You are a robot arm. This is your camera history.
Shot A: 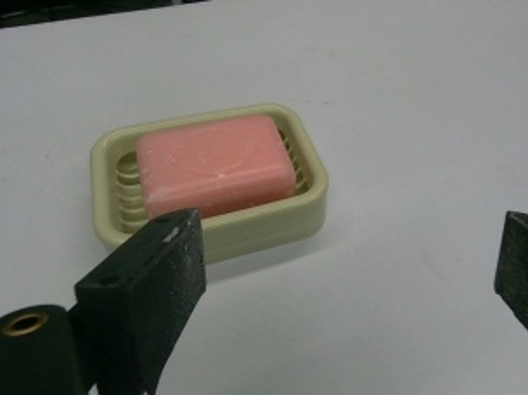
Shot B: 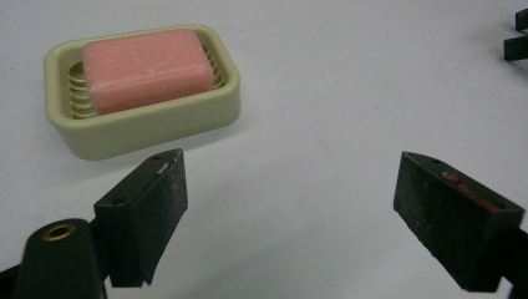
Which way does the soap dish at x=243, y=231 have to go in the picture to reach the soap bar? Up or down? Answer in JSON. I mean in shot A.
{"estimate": "up"}
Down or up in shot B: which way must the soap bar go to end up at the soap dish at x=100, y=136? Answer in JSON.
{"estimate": "down"}
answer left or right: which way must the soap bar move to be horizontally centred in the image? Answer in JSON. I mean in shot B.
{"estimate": "right"}
